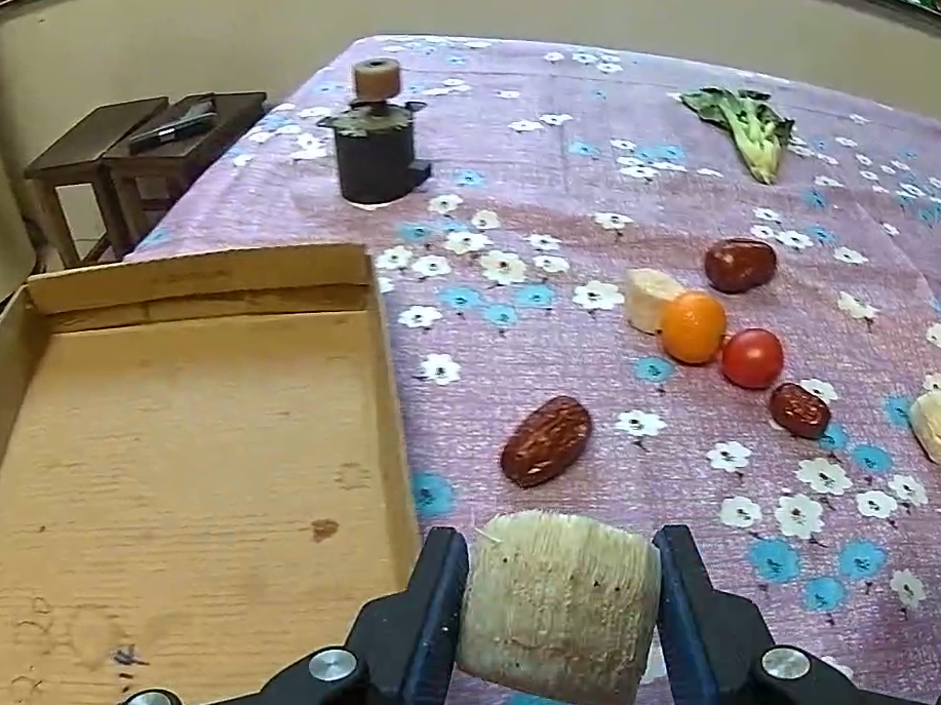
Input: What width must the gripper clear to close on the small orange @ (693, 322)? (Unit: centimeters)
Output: I'd say 3.2 centimeters.
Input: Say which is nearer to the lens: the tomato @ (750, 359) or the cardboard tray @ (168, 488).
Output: The cardboard tray is closer to the camera.
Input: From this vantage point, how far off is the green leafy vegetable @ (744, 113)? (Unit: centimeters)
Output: 55.2 centimeters or so.
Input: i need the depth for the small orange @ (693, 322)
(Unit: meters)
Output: The small orange @ (693, 322) sits about 0.305 meters away.
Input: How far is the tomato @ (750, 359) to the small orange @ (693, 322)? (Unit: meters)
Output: About 0.034 meters, straight-line.
